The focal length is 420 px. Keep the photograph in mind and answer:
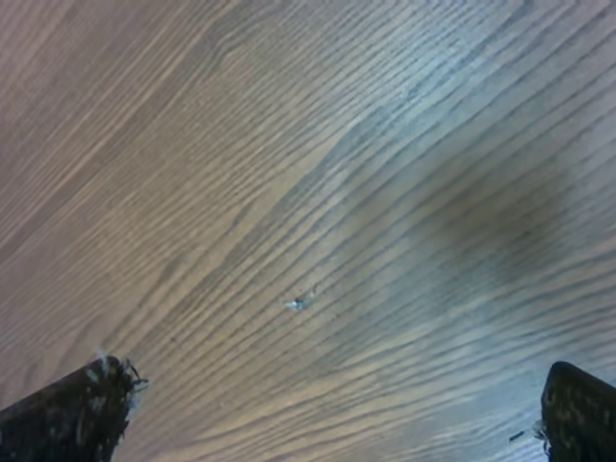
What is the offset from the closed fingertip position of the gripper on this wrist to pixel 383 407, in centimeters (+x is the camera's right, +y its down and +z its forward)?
(4.1, 7.9, 17.1)

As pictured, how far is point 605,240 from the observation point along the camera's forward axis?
20.3 cm

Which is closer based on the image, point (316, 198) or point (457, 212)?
point (457, 212)

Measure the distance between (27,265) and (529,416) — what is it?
384 millimetres

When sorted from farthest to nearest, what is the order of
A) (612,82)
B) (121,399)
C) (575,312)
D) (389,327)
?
(389,327)
(575,312)
(612,82)
(121,399)

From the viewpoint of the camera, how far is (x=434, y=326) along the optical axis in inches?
9.59

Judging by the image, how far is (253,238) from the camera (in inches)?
10.86

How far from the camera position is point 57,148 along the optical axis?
1.052 feet

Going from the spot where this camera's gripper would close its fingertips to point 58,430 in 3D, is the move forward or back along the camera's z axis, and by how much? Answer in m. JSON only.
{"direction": "back", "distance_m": 0.023}

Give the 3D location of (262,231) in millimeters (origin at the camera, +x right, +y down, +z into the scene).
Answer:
(-29, 0, 273)

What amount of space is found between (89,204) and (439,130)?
0.254 meters

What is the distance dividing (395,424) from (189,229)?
18.8 cm

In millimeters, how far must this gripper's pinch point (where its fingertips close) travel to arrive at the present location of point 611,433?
52

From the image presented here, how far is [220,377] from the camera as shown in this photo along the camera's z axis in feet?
1.007

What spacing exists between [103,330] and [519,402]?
30.2 cm

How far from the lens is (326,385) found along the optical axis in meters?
0.277

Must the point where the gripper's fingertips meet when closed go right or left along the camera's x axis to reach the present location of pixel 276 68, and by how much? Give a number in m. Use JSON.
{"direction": "left", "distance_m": 0.026}

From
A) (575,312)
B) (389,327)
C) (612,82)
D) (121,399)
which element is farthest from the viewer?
(389,327)

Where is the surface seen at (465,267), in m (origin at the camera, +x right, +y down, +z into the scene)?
(0.090, 0.021, 0.231)

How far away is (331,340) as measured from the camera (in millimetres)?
269

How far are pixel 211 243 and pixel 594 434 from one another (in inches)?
9.75

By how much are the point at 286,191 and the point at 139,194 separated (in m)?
0.112

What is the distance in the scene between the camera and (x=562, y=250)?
0.693 ft

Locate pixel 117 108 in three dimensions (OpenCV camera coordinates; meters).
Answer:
(-0.130, -0.084, 0.295)

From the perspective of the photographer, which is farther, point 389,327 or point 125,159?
point 125,159

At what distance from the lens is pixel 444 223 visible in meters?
0.231

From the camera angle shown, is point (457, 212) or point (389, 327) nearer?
point (457, 212)
